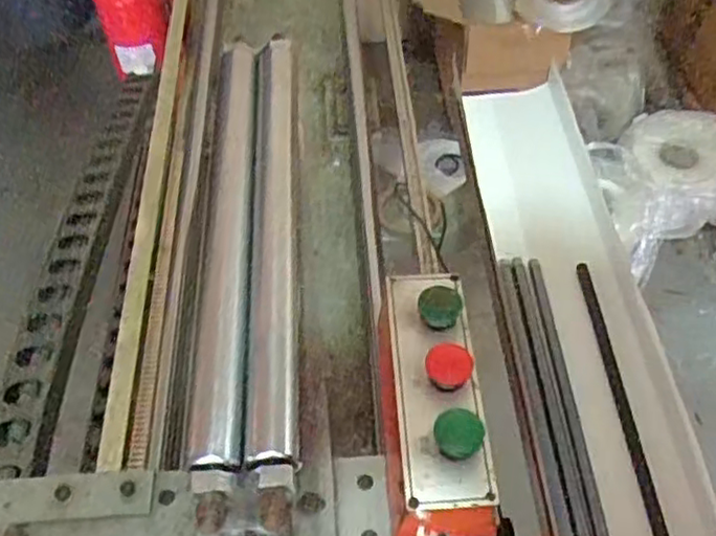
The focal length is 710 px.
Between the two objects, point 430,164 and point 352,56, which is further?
point 430,164

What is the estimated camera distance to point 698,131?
5.651 feet

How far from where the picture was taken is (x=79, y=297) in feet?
2.75

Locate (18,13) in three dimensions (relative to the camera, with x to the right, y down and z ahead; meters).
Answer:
(-0.800, -0.600, 1.680)

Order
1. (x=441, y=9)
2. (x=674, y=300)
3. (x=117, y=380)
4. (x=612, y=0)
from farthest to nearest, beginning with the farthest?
(x=441, y=9) → (x=612, y=0) → (x=674, y=300) → (x=117, y=380)

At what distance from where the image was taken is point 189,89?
4.038 ft

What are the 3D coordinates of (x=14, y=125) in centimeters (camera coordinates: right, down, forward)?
(-85.0, -35.3, 176.5)

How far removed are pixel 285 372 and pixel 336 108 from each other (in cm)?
66.1

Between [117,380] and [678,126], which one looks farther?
[678,126]

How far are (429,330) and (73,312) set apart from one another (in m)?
0.43

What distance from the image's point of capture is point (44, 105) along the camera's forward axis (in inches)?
69.65

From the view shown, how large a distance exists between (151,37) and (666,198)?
1247 millimetres

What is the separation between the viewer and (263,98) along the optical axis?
30.28 inches

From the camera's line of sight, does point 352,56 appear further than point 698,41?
No

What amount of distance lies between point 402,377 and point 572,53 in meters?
1.45

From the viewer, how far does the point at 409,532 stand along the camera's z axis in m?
0.60

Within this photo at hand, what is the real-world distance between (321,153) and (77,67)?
39.19 inches

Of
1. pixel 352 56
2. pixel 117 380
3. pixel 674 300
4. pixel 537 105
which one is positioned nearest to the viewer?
pixel 117 380

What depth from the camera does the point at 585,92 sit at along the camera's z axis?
189.3 centimetres

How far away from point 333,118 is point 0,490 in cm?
70.0

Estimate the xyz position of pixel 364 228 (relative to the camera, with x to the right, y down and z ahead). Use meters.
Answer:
(0.009, -0.049, 0.896)

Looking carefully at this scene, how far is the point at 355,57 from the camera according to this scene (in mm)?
1097

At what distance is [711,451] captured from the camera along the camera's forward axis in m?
1.44
